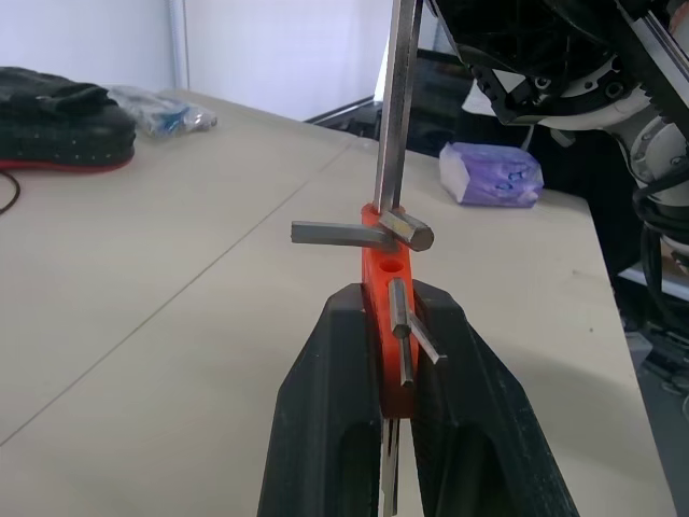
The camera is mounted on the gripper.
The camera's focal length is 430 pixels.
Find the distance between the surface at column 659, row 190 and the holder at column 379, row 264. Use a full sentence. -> The real-world distance between the surface at column 659, row 190 and the holder at column 379, row 264 is approximately 8.7in.
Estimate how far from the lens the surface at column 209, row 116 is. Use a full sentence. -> The surface at column 209, row 116 sits 26.4in from the camera.
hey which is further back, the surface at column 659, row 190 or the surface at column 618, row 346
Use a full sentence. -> Out of the surface at column 659, row 190 and the surface at column 618, row 346, the one further from the camera is the surface at column 618, row 346.
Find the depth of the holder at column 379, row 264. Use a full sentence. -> From where the picture was taken, the holder at column 379, row 264 is about 3.4in away.
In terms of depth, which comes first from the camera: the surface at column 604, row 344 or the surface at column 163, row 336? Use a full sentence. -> Out of the surface at column 604, row 344 and the surface at column 163, row 336, closest to the camera is the surface at column 163, row 336.
